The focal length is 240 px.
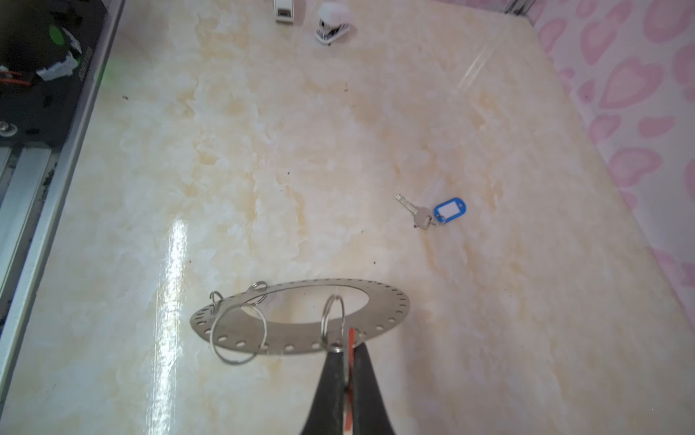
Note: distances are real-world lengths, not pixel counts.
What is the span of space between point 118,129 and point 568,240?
55.1 cm

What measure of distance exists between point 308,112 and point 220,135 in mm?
107

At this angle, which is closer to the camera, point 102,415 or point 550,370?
point 102,415

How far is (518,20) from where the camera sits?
0.50 meters

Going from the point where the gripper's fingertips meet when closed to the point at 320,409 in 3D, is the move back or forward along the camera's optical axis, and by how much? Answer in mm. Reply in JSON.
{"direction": "back", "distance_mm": 30}

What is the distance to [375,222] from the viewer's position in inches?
10.91

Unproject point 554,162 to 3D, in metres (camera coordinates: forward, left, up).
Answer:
(0.373, -0.320, 0.079)

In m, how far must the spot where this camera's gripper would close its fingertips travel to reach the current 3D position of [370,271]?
0.16

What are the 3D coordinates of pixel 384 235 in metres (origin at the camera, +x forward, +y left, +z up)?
(0.273, -0.044, -0.018)

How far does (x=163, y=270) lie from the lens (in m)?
0.22

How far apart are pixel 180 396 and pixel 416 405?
19.8 cm

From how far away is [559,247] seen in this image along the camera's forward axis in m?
0.32

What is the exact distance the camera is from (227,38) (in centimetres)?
32.8

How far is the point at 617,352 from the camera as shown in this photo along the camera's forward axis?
0.921 ft

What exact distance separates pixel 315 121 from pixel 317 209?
114 millimetres

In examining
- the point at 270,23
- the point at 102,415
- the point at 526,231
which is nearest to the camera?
the point at 102,415

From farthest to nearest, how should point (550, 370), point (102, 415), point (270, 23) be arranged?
point (270, 23), point (550, 370), point (102, 415)

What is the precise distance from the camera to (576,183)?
0.37 metres

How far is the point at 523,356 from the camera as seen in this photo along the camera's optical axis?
257 millimetres

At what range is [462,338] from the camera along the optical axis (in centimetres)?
25.1

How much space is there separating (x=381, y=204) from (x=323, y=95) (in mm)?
162

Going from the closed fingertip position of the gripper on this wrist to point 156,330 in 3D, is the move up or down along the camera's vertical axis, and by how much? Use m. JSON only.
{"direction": "down", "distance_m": 0.037}

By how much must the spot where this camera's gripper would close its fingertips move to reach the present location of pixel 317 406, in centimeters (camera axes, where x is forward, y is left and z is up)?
(-2.9, 0.6, 0.3)

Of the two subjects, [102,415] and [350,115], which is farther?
[350,115]

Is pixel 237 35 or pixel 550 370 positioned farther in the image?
pixel 237 35

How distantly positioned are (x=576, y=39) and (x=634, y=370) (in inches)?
20.49

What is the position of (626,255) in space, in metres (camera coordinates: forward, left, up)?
(0.337, -0.389, -0.047)
